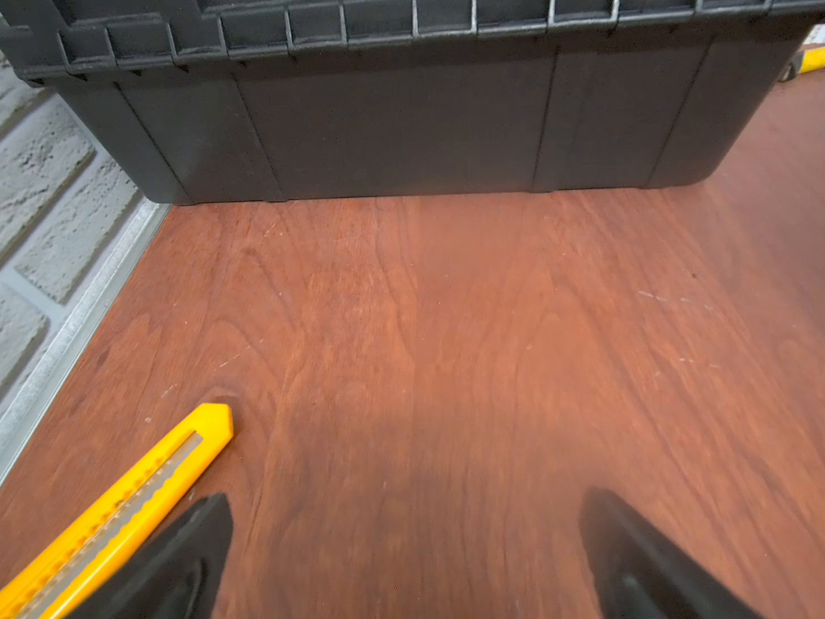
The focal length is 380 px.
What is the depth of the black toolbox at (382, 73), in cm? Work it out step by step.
Actual size ≈ 39.6 cm
Edges: (17, 73), (778, 73)
Size in the image = 778 − 17 = 761 px
Depth = focal length × actual size / size in the image = 380 × 39.6 / 761 = 19.8 cm
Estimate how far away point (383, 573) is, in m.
0.15
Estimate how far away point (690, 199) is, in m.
0.25
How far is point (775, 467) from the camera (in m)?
0.15
